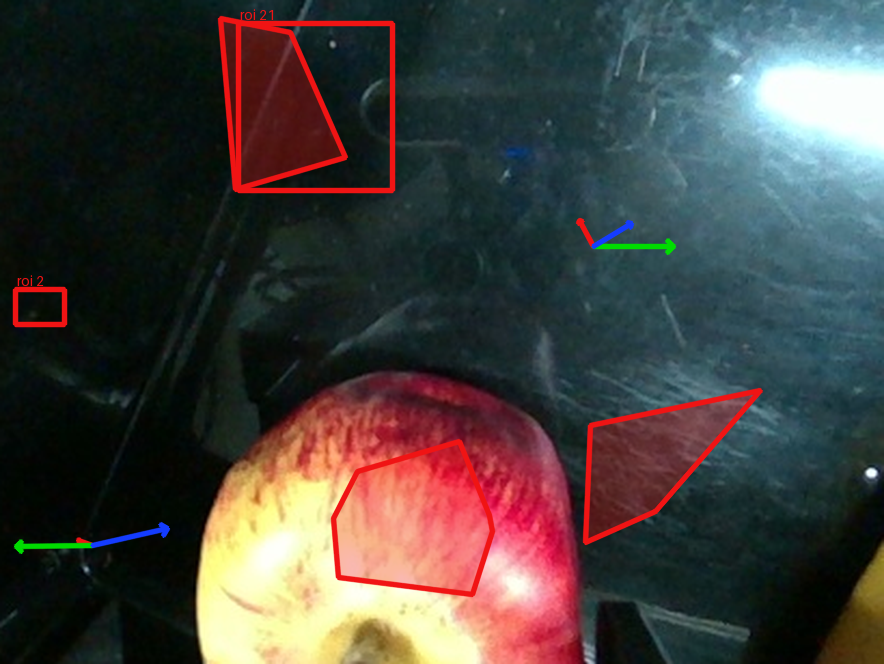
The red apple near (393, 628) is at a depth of 5 in.
